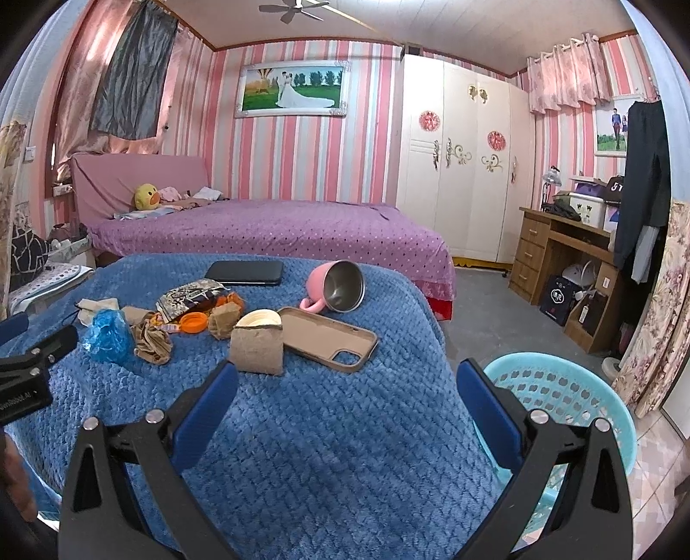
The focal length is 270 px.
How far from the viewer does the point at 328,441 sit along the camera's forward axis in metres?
0.189

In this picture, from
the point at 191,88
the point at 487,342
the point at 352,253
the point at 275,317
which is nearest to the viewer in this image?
the point at 275,317

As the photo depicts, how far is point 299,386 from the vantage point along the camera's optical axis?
0.244m

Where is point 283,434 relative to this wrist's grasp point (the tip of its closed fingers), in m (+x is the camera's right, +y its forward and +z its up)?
(-0.053, 0.062, -0.089)

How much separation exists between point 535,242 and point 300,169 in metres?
2.496

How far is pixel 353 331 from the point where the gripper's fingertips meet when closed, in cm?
21.0

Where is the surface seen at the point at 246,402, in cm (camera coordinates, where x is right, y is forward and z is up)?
(-9.3, 21.9, -11.2)

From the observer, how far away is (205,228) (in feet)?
3.641

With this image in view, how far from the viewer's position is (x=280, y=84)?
238.2 centimetres

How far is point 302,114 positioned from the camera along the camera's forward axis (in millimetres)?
2546

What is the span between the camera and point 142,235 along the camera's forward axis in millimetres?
1068

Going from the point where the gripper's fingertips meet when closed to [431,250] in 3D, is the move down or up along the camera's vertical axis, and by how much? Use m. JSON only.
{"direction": "up", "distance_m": 0.174}

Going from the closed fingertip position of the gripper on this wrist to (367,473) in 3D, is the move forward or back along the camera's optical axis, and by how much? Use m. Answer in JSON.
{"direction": "forward", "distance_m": 0.033}

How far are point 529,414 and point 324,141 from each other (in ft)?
10.170

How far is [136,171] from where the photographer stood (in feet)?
5.000

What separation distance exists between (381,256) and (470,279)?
4.792 ft

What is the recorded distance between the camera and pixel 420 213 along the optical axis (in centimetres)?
237.8

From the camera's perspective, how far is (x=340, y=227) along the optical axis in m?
1.159

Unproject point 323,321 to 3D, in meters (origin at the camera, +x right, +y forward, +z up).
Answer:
(-0.030, 0.356, -0.052)

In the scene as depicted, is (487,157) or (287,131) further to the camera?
(287,131)

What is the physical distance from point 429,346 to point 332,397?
0.489 feet

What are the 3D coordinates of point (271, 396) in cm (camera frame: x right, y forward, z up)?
(-7.0, 23.0, -10.8)

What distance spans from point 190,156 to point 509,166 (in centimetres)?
353.5

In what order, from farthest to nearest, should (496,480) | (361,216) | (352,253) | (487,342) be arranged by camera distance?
1. (361,216)
2. (487,342)
3. (352,253)
4. (496,480)

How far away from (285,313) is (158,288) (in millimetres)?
272

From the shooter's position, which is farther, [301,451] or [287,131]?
[287,131]

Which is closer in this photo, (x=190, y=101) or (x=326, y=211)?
(x=326, y=211)
